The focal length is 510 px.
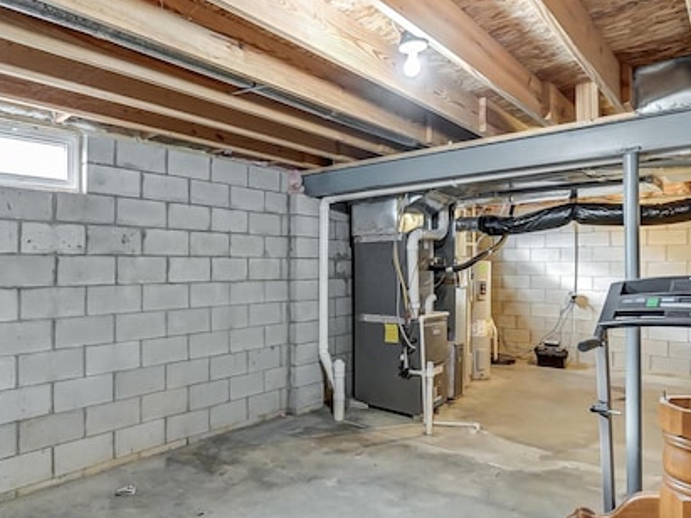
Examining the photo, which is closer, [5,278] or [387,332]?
[5,278]

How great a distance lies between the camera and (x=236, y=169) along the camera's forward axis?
3.81 metres

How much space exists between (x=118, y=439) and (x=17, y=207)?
154 centimetres

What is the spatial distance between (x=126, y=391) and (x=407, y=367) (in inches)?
88.3

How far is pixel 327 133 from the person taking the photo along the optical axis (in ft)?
10.4

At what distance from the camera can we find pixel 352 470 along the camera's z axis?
3120 millimetres

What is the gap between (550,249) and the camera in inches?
284

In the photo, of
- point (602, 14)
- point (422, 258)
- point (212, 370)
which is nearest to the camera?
point (602, 14)

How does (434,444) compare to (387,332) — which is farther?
(387,332)

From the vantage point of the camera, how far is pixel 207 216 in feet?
11.8

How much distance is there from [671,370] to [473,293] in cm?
257

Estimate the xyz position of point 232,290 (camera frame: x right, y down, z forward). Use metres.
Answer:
(-0.87, 0.24, 3.80)

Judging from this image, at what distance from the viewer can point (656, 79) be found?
2.73 metres

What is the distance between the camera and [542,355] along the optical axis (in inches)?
268

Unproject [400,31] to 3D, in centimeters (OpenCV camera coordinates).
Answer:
(22, -96, 220)

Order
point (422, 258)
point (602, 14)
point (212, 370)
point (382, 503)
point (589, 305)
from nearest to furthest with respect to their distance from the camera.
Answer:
point (602, 14), point (382, 503), point (212, 370), point (422, 258), point (589, 305)

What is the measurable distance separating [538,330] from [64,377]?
6.20m

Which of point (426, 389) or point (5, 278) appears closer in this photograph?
point (5, 278)

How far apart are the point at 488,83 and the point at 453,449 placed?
7.94ft

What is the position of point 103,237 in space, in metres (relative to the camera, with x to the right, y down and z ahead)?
(-1.50, -0.13, 2.98)

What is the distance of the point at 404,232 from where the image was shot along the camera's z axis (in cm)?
439

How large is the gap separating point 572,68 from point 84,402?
327cm

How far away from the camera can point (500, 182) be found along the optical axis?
4212 mm
